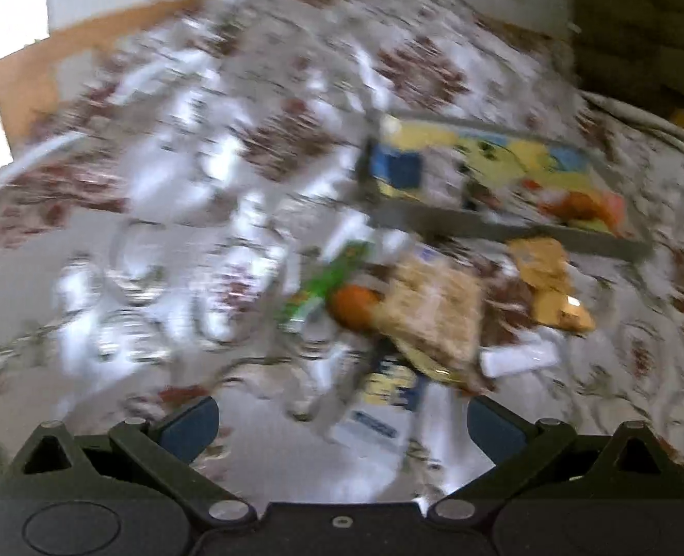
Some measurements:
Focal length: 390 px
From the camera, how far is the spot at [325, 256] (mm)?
319 mm
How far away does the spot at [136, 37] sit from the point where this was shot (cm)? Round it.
53 cm
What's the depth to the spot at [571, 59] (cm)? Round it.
72 cm
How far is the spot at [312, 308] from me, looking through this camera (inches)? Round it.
10 in
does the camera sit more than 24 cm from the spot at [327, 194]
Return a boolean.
true
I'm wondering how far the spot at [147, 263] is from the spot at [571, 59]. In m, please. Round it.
1.01 m
